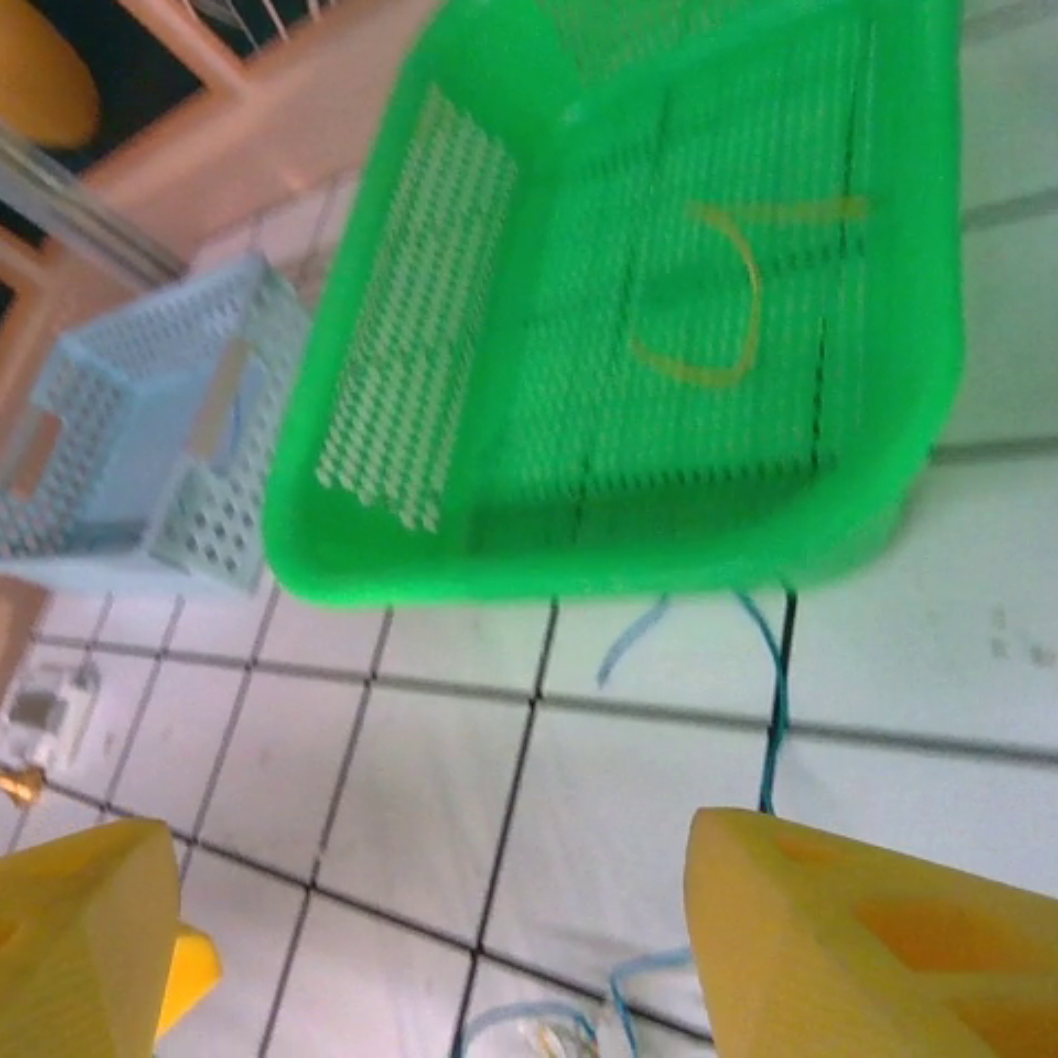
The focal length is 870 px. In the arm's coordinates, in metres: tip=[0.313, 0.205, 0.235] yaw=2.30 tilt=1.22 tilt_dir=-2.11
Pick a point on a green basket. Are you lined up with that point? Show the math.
Green basket: at (635, 342)
Going straight down, the gripper lands at: (954, 1049)
Error right in the image ≈ -0.031 m
Error up in the image ≈ 0.287 m
Image right, in the arm's axes = (cos(yaw), sin(yaw)) = (cos(2.30), sin(2.30)) = (-0.666, 0.746)
Image up, in the arm's axes = (-sin(yaw), cos(yaw)) = (-0.746, -0.666)
Move = error right · image right + error up · image up = -0.031 · (-0.666, 0.746) + 0.287 · (-0.746, -0.666) = (-0.193, -0.214) m
Goal = tip + move = (0.313, 0.205) + (-0.193, -0.214) = (0.120, -0.009) m
Length of the move = √((-0.193)² + (-0.214)²) = 0.288 m
Lined up (within 0.02 m)? 0.288 ≥ 0.02, so no
